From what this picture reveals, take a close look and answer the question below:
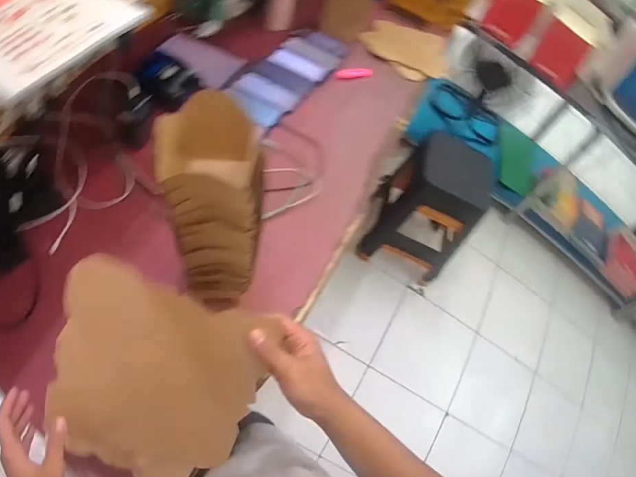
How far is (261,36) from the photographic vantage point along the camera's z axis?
3.709ft

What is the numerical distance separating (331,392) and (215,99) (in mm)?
342

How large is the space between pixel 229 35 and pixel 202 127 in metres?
0.855

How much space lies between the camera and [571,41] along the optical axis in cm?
124.6

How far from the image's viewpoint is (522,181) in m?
1.946

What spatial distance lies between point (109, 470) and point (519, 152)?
216.1 centimetres

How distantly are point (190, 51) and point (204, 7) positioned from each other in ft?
0.920

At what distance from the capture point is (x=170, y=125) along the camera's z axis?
0.425 m

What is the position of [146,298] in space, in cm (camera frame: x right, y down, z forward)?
(-17.3, 6.0, 39.8)

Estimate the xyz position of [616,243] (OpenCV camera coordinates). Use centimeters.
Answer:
(166.9, -0.6, 189.7)

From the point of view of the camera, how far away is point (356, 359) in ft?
5.134

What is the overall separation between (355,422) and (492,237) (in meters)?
1.637

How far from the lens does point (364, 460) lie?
412mm

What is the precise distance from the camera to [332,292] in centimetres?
162.4

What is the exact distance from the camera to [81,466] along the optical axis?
52.0 centimetres

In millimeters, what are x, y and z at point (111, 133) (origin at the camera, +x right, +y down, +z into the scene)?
(-448, -240, 826)

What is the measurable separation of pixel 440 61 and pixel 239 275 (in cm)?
105.9

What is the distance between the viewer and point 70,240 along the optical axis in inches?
27.43
